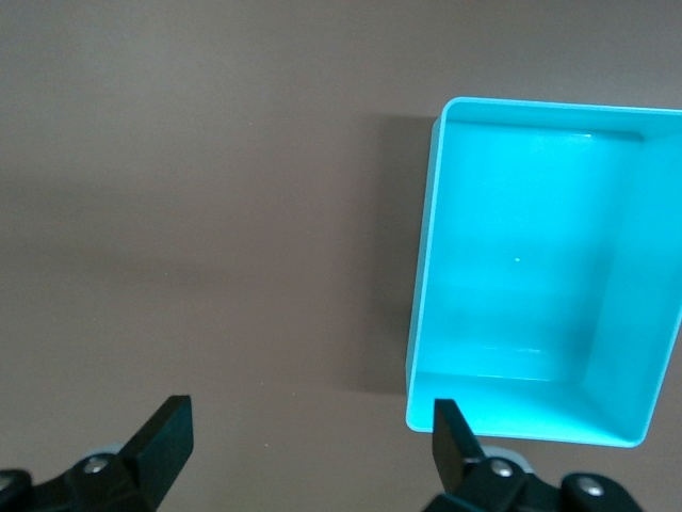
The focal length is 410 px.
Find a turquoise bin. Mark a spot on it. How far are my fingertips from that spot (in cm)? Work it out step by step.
Where the fingertips would meet: pixel (316, 407), depth: about 16.4 cm
Turquoise bin: pixel (548, 290), depth: about 47.3 cm
Ahead = object depth - fingertip depth = 47.3 - 16.4 = 30.9 cm
Right of the fingertips: about 24.7 cm
Down from the fingertips: about -2.2 cm
Straight-line distance = sqrt(ahead^2 + right^2 + down^2) = sqrt(30.9^2 + 24.7^2 + (-2.2)^2) = 39.6 cm
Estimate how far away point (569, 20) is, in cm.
40.0
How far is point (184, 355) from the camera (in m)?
0.518
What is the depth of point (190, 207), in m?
0.466
